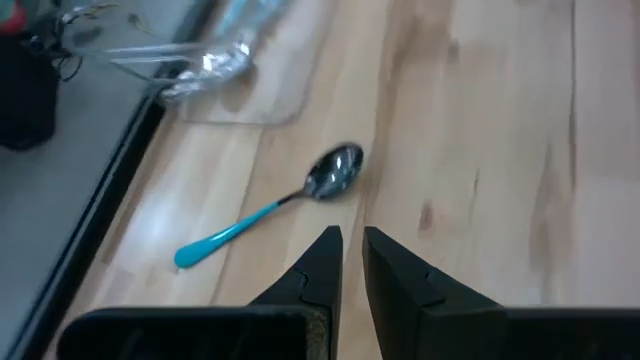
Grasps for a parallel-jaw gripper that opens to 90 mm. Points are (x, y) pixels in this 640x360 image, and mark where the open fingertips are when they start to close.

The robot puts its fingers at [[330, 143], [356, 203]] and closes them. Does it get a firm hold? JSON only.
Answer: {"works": true}

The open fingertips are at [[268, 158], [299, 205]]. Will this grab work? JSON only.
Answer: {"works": false, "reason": "slips"}

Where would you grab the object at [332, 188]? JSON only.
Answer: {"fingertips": [[290, 166], [390, 169]]}

